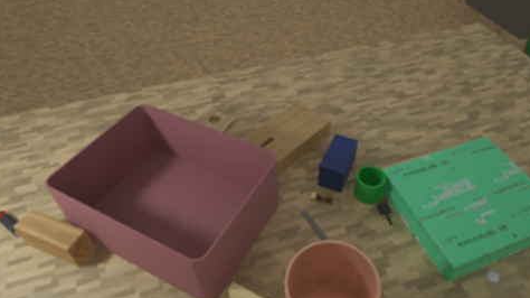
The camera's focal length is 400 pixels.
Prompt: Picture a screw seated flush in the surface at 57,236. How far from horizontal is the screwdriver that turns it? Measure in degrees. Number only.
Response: 90

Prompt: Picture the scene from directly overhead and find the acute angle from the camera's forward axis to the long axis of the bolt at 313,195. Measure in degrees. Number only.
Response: 64

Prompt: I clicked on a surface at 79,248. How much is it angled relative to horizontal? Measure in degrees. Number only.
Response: 90

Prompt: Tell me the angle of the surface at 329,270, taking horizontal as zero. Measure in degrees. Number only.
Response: 87

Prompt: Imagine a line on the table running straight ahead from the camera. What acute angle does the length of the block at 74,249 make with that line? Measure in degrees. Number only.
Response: 63

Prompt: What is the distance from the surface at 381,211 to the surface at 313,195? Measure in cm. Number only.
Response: 13.1

